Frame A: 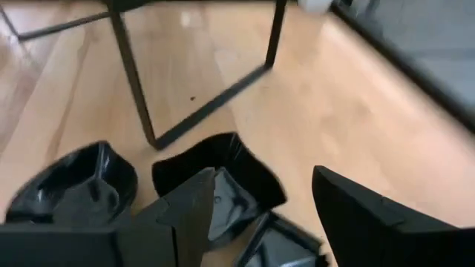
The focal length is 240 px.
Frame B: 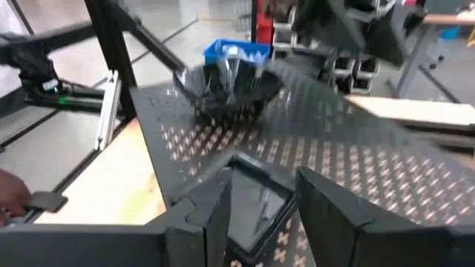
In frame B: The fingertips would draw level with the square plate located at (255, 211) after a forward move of 4 centimeters.
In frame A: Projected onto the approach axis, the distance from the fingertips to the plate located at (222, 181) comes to 9 centimeters.
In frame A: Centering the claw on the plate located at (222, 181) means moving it 3 centimeters left and 6 centimeters down.
